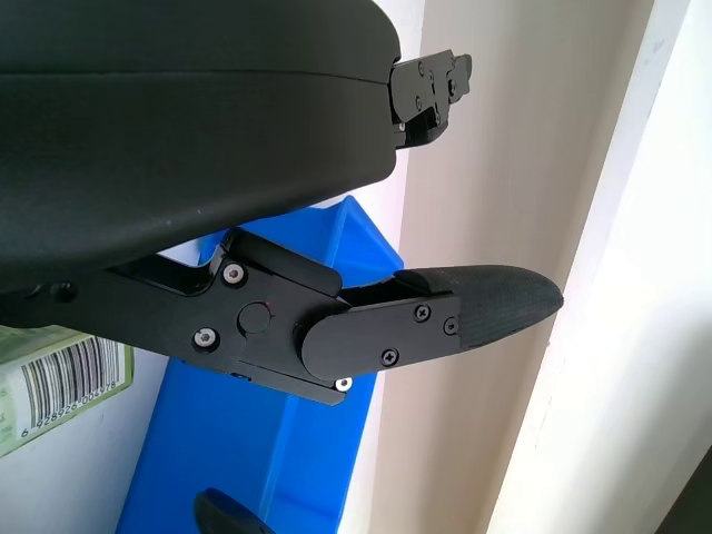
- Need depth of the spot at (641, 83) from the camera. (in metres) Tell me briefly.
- Looks like 0.219 m.
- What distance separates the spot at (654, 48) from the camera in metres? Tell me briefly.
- The depth is 0.214 m.
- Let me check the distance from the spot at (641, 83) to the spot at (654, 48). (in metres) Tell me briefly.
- approx 0.017 m
